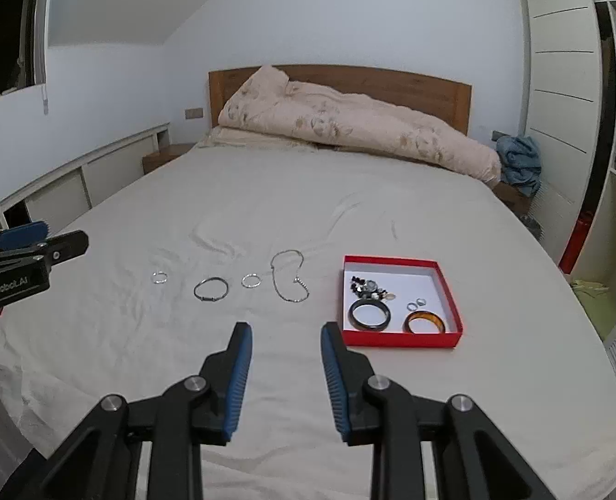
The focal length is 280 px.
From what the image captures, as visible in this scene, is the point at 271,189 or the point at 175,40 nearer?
the point at 271,189

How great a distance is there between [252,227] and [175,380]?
47.6 cm

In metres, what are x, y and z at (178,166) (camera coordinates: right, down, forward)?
(-0.664, -0.440, 1.311)

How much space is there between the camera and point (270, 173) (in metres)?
1.15

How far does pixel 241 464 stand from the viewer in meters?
0.26

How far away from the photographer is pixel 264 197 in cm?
92.8

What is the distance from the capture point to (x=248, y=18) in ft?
4.84

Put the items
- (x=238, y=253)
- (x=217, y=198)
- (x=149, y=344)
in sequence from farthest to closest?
1. (x=217, y=198)
2. (x=238, y=253)
3. (x=149, y=344)

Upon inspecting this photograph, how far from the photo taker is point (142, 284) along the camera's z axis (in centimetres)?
53.1

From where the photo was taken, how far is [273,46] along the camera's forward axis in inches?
62.12

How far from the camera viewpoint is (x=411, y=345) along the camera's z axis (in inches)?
16.27

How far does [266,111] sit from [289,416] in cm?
158.3

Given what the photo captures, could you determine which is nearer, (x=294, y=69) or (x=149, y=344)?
(x=149, y=344)

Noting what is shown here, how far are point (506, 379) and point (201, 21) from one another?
99.09 inches

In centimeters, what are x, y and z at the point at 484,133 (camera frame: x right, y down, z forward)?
(128.3, -83.6, 162.7)

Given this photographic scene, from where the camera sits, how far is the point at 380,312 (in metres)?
0.49

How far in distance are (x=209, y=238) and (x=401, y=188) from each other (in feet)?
2.45

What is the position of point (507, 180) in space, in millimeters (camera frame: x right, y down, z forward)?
(1288, -447, 1445)

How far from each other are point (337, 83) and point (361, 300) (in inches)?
64.43

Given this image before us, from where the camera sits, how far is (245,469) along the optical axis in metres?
0.25

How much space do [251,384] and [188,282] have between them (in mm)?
278

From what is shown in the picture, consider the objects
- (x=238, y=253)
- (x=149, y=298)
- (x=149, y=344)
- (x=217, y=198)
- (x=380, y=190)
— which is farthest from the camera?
(x=380, y=190)

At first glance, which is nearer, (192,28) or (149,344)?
(149,344)
